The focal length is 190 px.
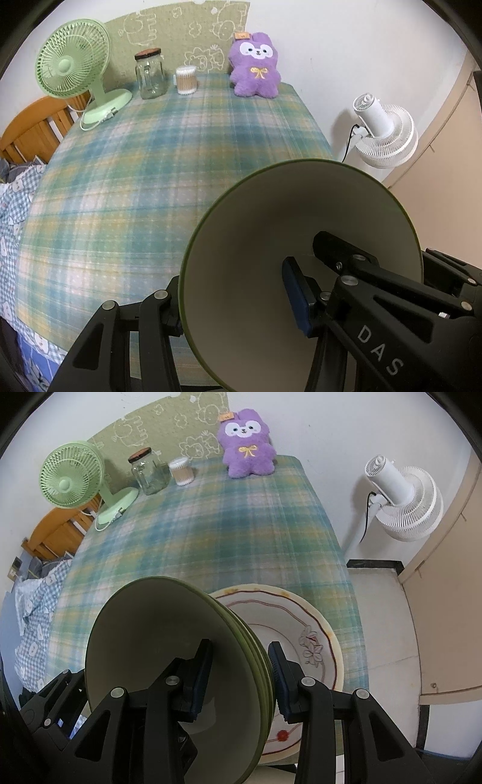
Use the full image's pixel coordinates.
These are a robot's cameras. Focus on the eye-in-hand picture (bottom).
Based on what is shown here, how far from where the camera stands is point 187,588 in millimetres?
91

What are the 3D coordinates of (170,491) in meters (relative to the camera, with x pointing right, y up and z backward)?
(-0.191, 0.295, -0.428)

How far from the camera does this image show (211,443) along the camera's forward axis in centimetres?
42.0

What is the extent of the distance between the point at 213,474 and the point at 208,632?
490 mm

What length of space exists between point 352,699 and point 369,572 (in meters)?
1.265

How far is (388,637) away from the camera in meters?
0.830

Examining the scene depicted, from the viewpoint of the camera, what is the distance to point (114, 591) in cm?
30.8

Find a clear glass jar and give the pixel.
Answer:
[149, 473]

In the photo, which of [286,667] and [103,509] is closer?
[286,667]

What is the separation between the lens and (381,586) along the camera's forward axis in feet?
3.136

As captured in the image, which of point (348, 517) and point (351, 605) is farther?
point (348, 517)

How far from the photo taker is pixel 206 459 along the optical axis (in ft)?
1.532

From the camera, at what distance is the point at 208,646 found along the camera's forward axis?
107 mm

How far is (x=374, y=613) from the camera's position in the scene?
90.4 cm

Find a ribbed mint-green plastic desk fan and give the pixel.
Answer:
[72, 479]

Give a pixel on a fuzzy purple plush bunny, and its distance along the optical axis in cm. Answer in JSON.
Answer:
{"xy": [247, 444], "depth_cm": 33.2}

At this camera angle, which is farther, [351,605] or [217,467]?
[217,467]

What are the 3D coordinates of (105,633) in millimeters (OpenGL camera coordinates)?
(-94, -25, -105)

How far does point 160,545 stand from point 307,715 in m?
0.365

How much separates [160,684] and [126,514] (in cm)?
53.6
